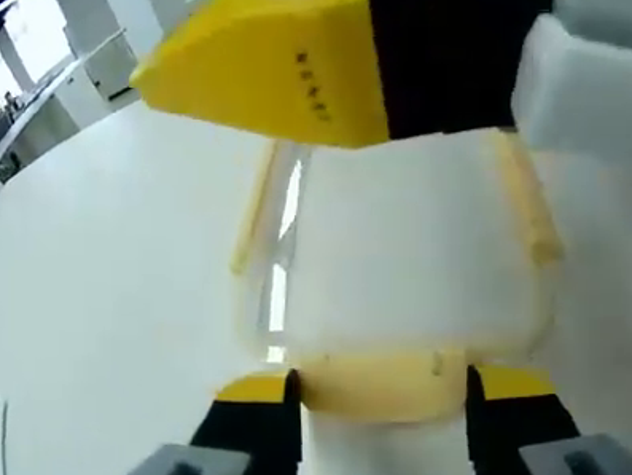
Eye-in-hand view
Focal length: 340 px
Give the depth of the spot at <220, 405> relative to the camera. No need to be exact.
It's roughly 0.09 meters from the lens.

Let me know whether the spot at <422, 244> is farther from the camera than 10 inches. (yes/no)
no

